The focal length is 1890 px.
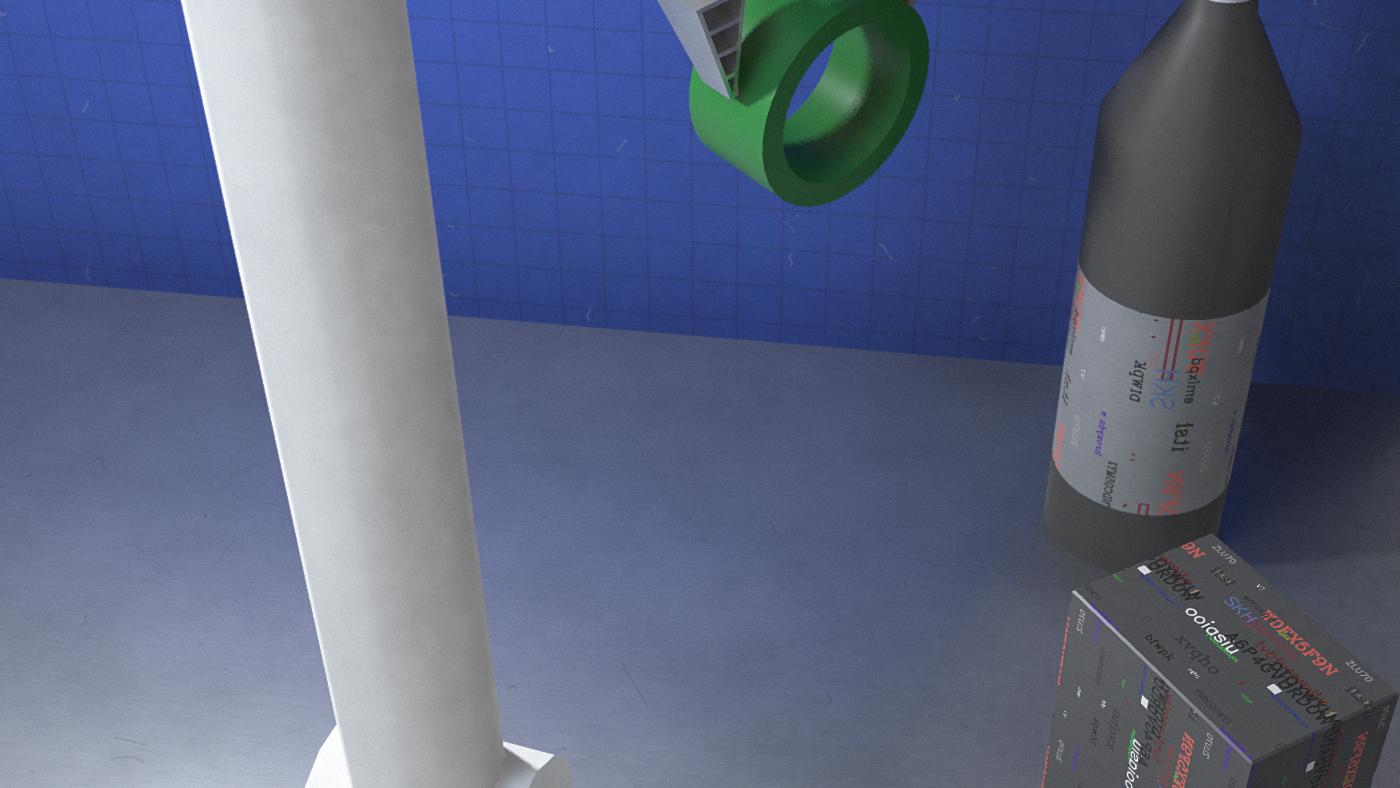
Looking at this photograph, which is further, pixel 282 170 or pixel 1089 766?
pixel 1089 766

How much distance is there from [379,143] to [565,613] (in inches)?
21.42

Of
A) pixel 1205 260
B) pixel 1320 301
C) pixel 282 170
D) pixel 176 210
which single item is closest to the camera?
pixel 282 170

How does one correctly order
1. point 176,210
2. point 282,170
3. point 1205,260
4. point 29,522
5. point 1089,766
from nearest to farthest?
1. point 282,170
2. point 1089,766
3. point 1205,260
4. point 29,522
5. point 176,210

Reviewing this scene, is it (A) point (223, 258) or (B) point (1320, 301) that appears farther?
(A) point (223, 258)

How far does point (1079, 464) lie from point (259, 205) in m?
0.592

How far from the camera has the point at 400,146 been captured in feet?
1.333

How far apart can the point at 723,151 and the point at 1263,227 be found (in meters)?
0.238

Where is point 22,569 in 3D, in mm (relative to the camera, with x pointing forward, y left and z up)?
(947, 340, -88)

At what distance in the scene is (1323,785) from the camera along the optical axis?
2.103ft

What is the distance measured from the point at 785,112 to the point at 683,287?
0.363 metres

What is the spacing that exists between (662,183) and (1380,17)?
0.403m

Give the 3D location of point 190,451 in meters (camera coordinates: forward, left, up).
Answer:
(1.022, 0.276, -0.031)

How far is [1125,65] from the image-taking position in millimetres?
1020

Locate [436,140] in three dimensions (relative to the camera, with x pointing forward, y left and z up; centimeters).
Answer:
(111.4, 15.5, 15.0)

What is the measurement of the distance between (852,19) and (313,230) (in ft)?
1.414

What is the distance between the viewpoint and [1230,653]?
2.122 ft

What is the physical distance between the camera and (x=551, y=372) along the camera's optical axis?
107.8 centimetres

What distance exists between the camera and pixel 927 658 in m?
0.894

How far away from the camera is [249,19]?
374 mm

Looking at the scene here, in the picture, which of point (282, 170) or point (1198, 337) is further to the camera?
point (1198, 337)

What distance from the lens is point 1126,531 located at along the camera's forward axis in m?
0.924

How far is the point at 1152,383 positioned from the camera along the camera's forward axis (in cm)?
86.9
